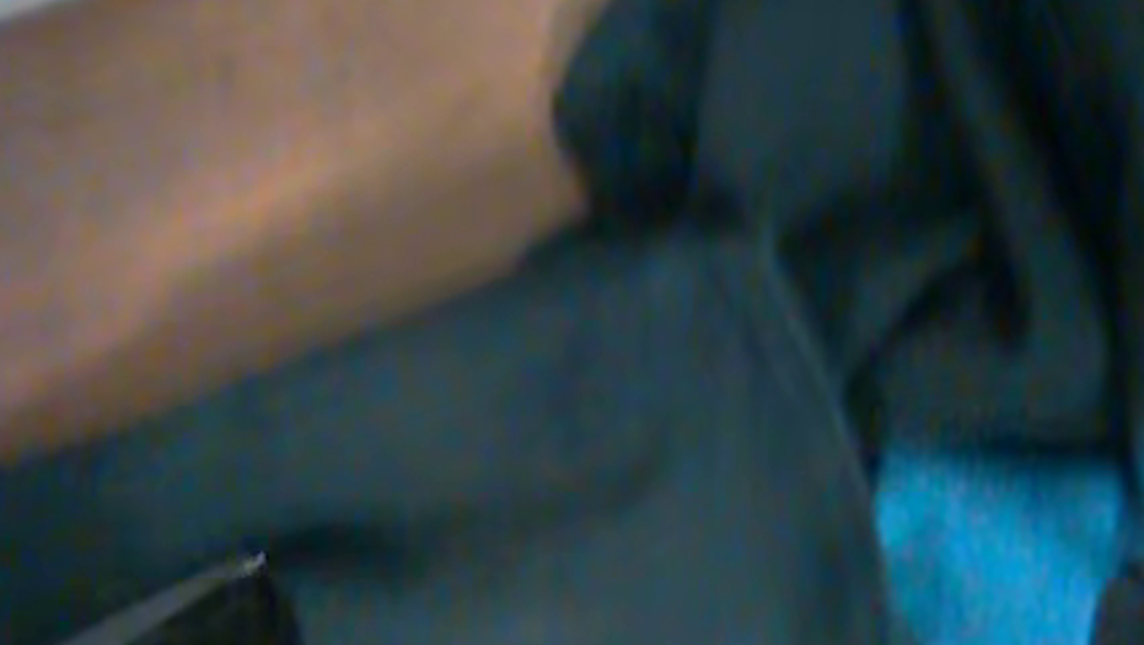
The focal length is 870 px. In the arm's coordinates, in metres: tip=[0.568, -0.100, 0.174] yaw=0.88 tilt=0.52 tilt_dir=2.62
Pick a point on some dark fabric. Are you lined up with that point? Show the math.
Dark fabric: pixel (541, 487)
Where the gripper would land: (741, 460)
Offset right in the image ~ -0.055 m
Offset up in the image ~ -0.008 m
Image right, in the arm's axes = (cos(yaw), sin(yaw)) = (cos(0.88), sin(0.88)) = (0.637, 0.771)
Image up, in the arm's axes = (-sin(yaw), cos(yaw)) = (-0.771, 0.637)
Move = offset right * image right + offset up * image up = -0.055 * (0.637, 0.771) + (-0.008) * (-0.771, 0.637) = (-0.029, -0.048) m
New position = tip + move = (0.568, -0.100) + (-0.029, -0.048) = (0.539, -0.148) m
Distance to move = sqrt((-0.029)**2 + (-0.048)**2) = 0.056 m
Lined up (within 0.02 m)? 0.056 >= 0.02, so no
